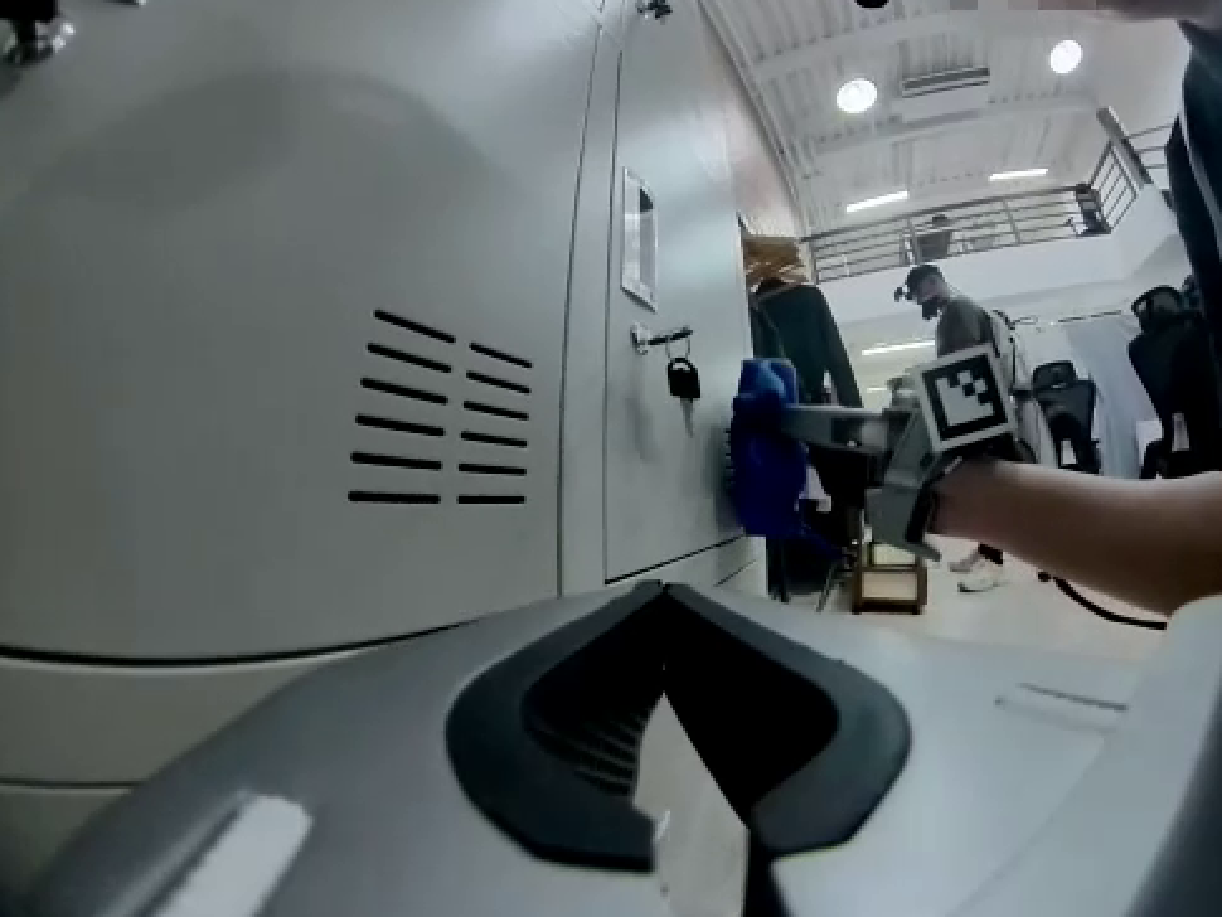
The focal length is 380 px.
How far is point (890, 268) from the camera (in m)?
4.420
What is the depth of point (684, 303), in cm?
30.4
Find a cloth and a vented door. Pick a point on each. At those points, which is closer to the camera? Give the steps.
Cloth: pixel (762, 447), depth ≈ 32.1 cm
Vented door: pixel (437, 432), depth ≈ 11.7 cm
Compare the depths: 11.7 < 32.1
Answer: vented door
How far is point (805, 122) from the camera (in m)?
3.901
